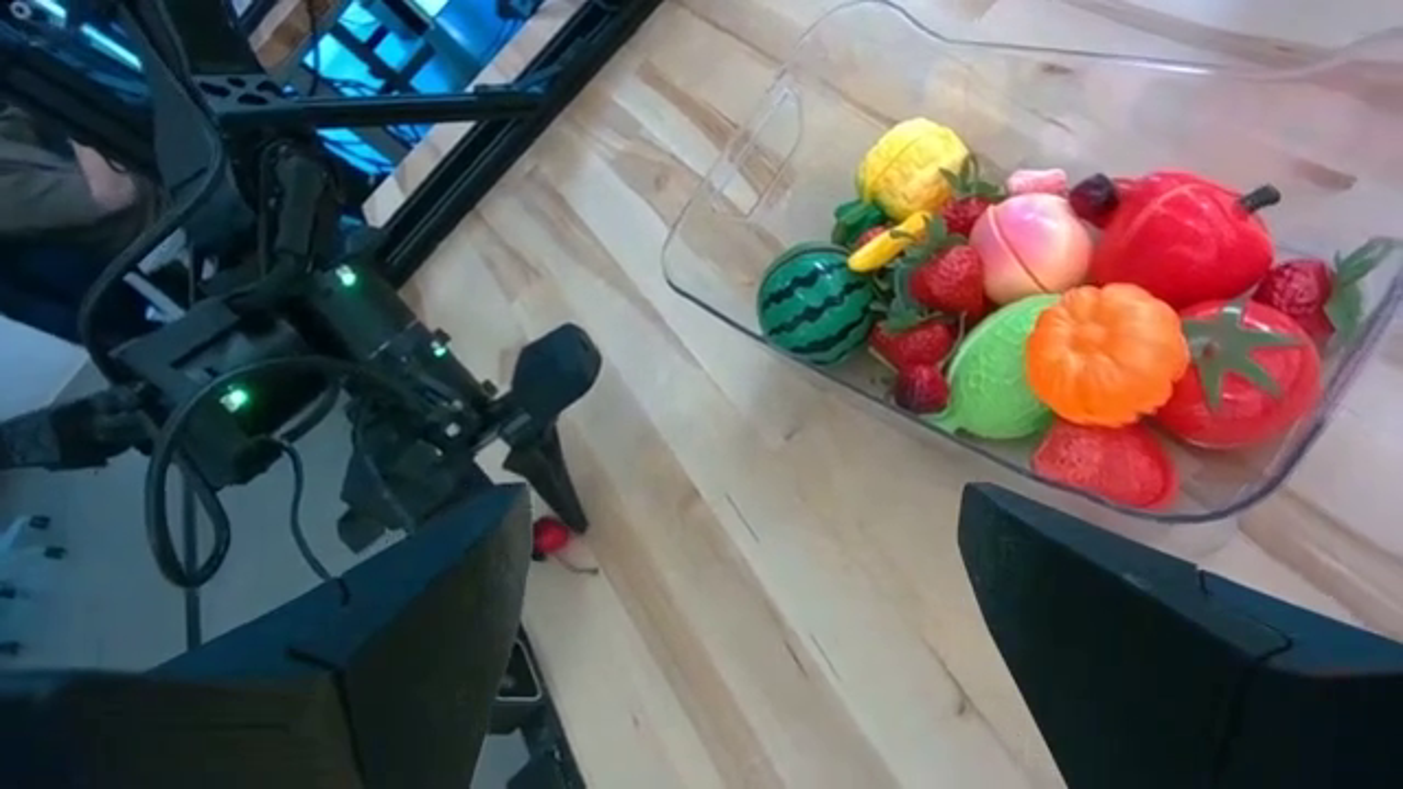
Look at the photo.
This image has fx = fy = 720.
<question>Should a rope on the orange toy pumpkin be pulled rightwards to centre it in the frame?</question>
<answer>No</answer>
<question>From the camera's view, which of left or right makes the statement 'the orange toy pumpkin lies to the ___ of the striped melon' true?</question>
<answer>Right</answer>
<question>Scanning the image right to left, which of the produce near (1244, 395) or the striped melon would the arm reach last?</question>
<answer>The striped melon</answer>
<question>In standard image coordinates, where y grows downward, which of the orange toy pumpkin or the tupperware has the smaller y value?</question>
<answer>The tupperware</answer>
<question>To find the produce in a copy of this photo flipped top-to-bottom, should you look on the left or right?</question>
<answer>Right</answer>
